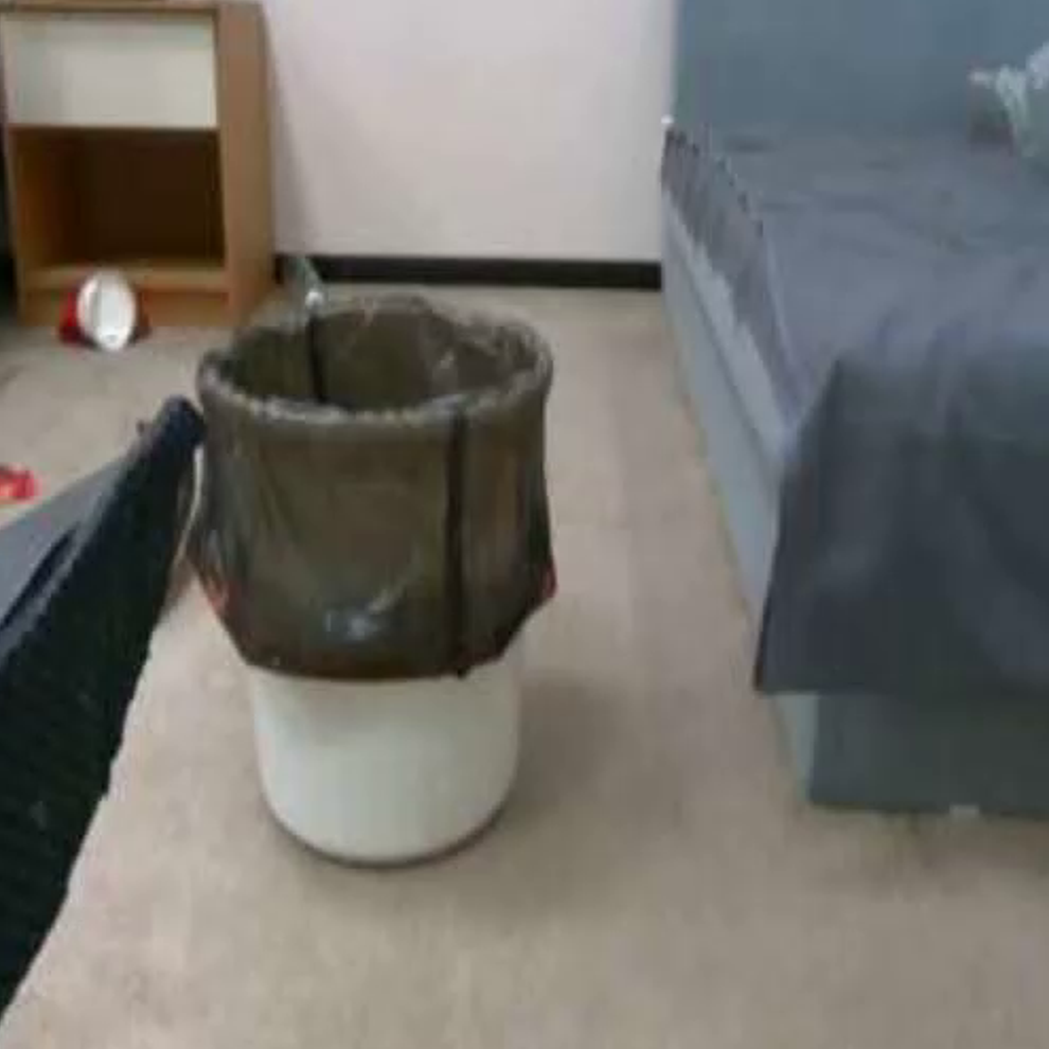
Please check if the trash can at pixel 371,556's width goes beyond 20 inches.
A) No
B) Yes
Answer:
A)
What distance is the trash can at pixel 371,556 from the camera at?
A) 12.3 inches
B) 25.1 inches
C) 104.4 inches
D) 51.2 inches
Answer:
B)
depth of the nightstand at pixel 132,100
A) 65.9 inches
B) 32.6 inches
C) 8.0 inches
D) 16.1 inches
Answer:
A)
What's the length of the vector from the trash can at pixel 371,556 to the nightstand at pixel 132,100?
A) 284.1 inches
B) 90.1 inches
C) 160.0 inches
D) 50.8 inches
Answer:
D)
